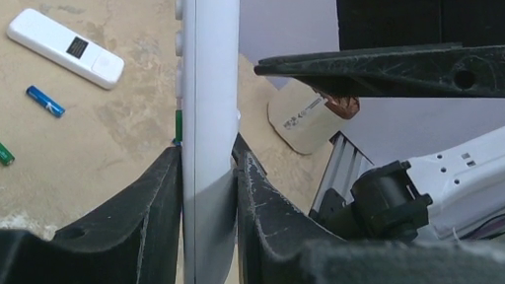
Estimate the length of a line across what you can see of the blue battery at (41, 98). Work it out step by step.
Physical span ≈ 4.4 cm
Edges: (27, 88), (62, 114)
Span in the image = √((62 − 27)² + (114 − 88)²) = 44 px
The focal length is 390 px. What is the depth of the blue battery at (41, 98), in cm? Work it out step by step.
Depth = focal length × physical span ÷ span in the image = 390 × 4.4 ÷ 44 = 39.0 cm
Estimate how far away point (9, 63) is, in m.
0.41
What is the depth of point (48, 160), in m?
0.36
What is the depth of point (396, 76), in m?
0.15
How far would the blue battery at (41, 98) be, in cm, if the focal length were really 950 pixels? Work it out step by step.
Depth = focal length × physical span ÷ span in the image = 950 × 4.4 ÷ 44 = 95.0 cm
